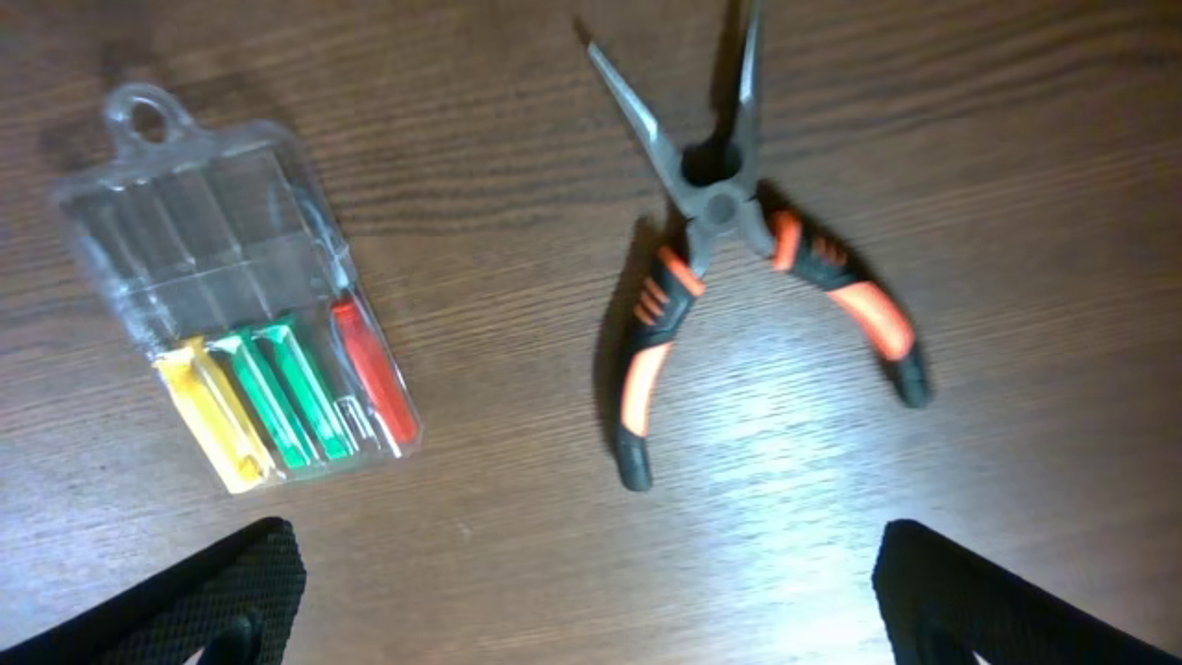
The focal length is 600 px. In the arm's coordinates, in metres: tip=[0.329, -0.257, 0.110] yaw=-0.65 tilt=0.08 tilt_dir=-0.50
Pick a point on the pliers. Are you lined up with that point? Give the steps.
Pliers: at (721, 209)
Going straight down, the gripper lands at: (560, 289)
Offset right in the picture ≈ 0.049 m
Offset up in the picture ≈ 0.030 m
Picture right, in the arm's axes = (cos(yaw), sin(yaw)) = (cos(-0.65), sin(-0.65)) = (0.796, -0.605)
Picture up, in the arm's axes = (-sin(yaw), cos(yaw)) = (0.605, 0.796)
Move = offset right · picture right + offset up · picture up = 0.049 · (0.796, -0.605) + 0.030 · (0.605, 0.796) = (0.057, -0.006) m
Goal = tip + move = (0.329, -0.257) + (0.057, -0.006) = (0.386, -0.263) m
Length of the move = √(0.057² + (-0.006)²) = 0.057 m
Lined up (within 0.02 m)? 0.057 ≥ 0.02, so no
